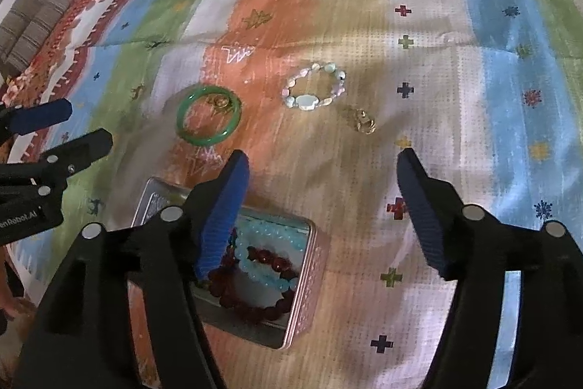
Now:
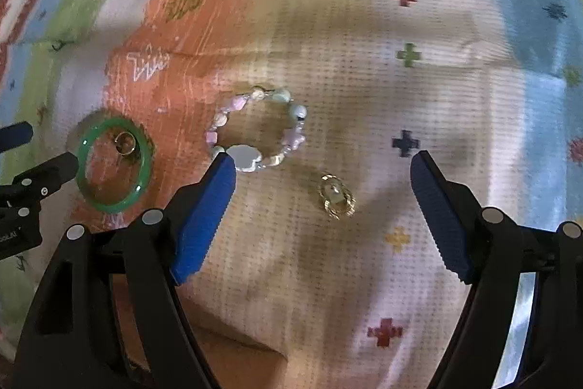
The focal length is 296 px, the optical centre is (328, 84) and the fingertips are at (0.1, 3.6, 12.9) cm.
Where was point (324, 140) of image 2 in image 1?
[356, 91]
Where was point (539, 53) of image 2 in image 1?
[496, 37]
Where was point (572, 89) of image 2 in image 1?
[523, 59]
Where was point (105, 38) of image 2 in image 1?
[199, 38]
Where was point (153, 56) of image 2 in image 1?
[242, 47]
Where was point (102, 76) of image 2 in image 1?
[200, 61]
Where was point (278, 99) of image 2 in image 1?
[328, 68]
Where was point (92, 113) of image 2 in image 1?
[189, 86]
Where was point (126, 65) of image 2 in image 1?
[221, 53]
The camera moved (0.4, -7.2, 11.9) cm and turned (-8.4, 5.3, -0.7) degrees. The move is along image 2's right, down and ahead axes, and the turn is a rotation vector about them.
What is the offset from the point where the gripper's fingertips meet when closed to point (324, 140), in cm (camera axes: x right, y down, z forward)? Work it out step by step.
Match in image 1: (356, 91)
Lens distortion: small
Corrected for the turn = (356, 91) rotated by (8.4, -5.3, 0.7) degrees = (329, 48)
Disparity in y = 48 - 140 = -92 px
Pixels from centre = 48 - 84 = -36 px
Depth = (focal length × move down - pixels from centre × move ahead) / disparity = (296 × (-7.2) - (-36) × 11.9) / (-92) = (-2131.2 - (-428.4)) / (-92) = -1702.8 / (-92) = 18.5 cm
Right of the camera = (x - centre x) × depth / focal length = (324 - 328) × 18.5 / 296 = -0.2 cm
Down from the camera = (y - centre y) × depth / focal length = (140 - 84) × 18.5 / 296 = 3.5 cm
From the fingertips = (right, down, depth) - fingertips = (-0.2, 3.5, 18.5) - (0.1, 3.6, 12.9) = (-0.3, -0.1, 5.6) cm
If I closed now, would that point be between the fingertips? no
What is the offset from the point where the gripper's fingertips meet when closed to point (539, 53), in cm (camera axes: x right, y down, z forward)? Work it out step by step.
Match in image 1: (496, 37)
Lens distortion: too large to triangulate
Depth ≈ 18.6 cm
Right of the camera ≈ 16.5 cm
Down from the camera ≈ -2.5 cm
From the fingertips = (right, down, depth) - fingertips = (16.5, -2.5, 18.6) - (0.1, 3.6, 12.9) = (16.4, -6.1, 5.7) cm
If I closed now, would that point be between the fingertips? no
